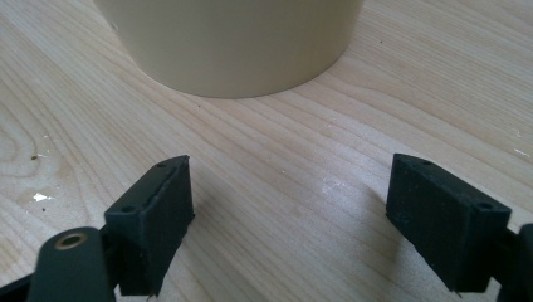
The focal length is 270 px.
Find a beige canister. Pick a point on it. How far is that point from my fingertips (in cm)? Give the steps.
Where the fingertips would meet: pixel (287, 166), depth: about 11.2 cm
Beige canister: pixel (223, 48), depth: about 10.5 cm
Forward = object depth - fingertip depth = 10.5 - 11.2 = -0.7 cm
Right of the fingertips: about -2.5 cm
Down from the fingertips: about -4.6 cm
Total distance = sqrt(forward^2 + right^2 + down^2) = sqrt((-0.7)^2 + (-2.5)^2 + (-4.6)^2) = 5.3 cm
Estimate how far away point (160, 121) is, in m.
0.12
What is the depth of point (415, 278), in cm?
9.3
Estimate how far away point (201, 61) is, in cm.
11.1
